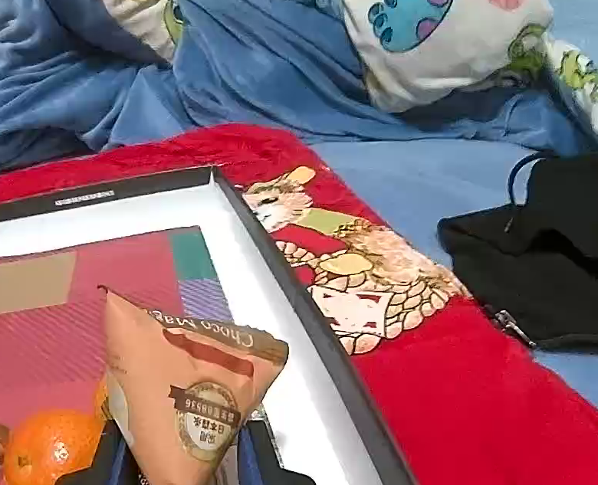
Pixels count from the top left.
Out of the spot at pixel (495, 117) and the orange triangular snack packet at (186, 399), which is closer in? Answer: Looks like the orange triangular snack packet at (186, 399).
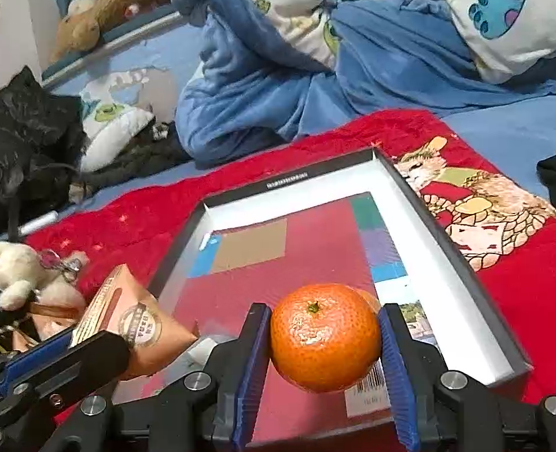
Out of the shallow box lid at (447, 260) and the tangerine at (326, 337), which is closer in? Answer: Looks like the tangerine.
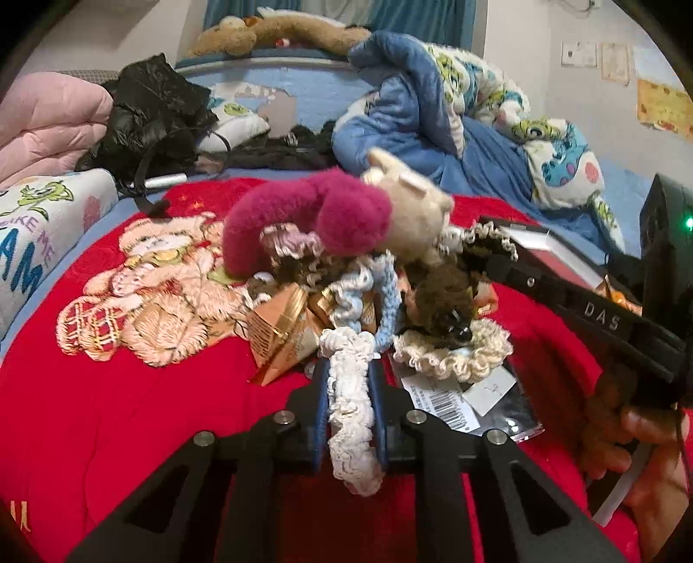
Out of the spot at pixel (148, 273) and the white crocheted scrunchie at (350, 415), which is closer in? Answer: Looks like the white crocheted scrunchie at (350, 415).
